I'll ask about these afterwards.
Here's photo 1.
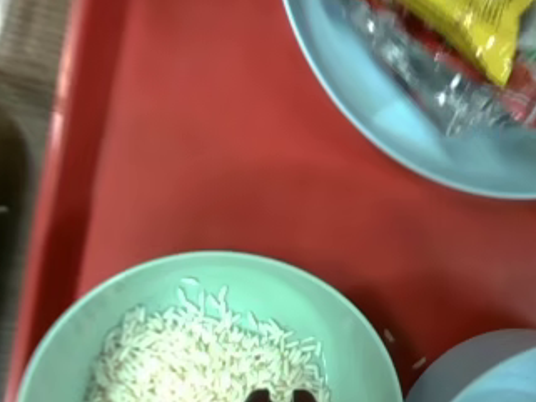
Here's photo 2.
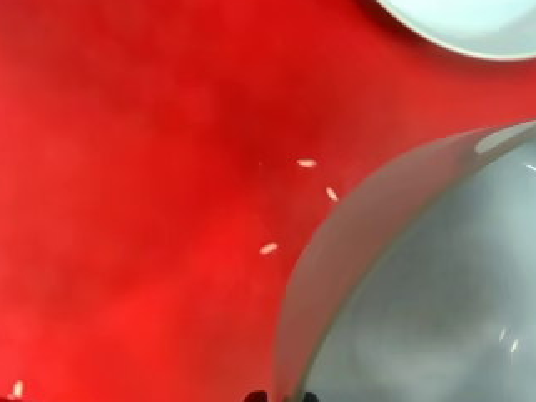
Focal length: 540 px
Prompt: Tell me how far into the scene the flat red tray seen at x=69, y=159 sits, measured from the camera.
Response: 7.3 in.

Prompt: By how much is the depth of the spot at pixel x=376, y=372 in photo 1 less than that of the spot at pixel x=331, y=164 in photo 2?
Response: 1.4 in.

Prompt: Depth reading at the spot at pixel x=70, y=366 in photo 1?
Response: 7.4 in.

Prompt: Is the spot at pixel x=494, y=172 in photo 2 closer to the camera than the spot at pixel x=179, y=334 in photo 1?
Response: Yes.

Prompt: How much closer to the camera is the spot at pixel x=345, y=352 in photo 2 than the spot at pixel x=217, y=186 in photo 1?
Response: 2.9 in.

